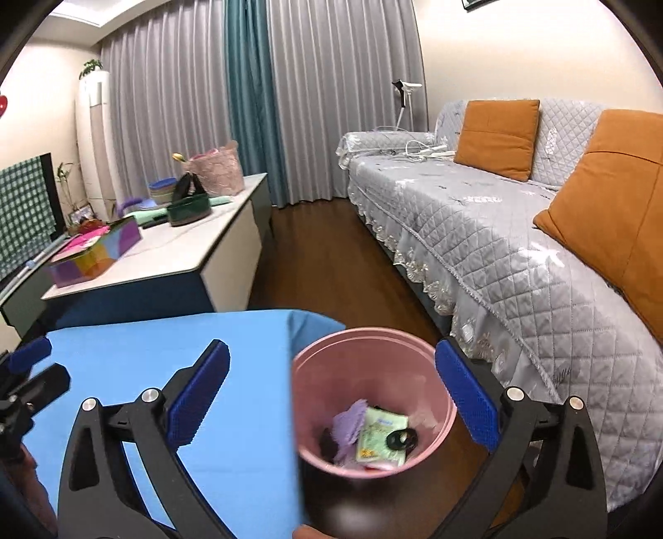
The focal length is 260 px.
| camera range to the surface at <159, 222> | 69.5 centimeters |
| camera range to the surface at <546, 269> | 27.9 centimeters |
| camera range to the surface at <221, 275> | 50.5 centimeters |
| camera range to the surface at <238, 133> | 179.7 centimeters |
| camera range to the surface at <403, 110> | 175.6 centimeters |
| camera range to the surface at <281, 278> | 113.9 centimeters |
